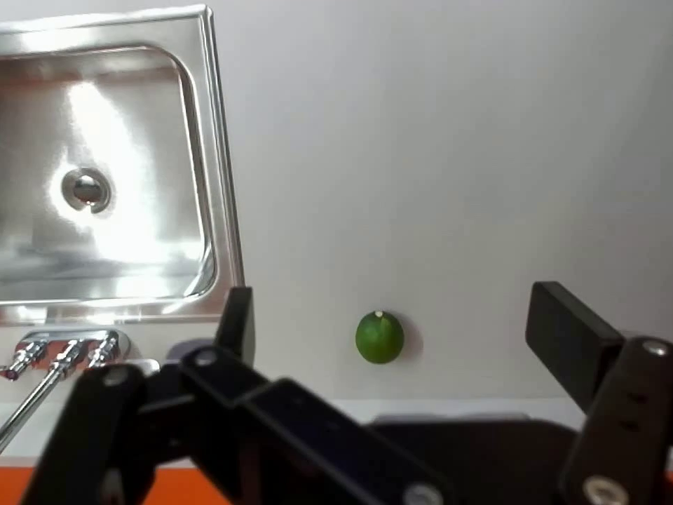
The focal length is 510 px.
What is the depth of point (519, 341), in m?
0.638
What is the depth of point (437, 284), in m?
0.618
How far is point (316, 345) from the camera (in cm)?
66.4
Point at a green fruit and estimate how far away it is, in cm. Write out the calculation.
Position in the image: (381, 337)
Opposite edges: (380, 311), (380, 364)
Size in pixels = 364 - 311 = 53 px
Real size ≈ 6.4 cm
Depth = focal length × real size / size in pixels = 510 × 6.4 / 53 = 61.6 cm
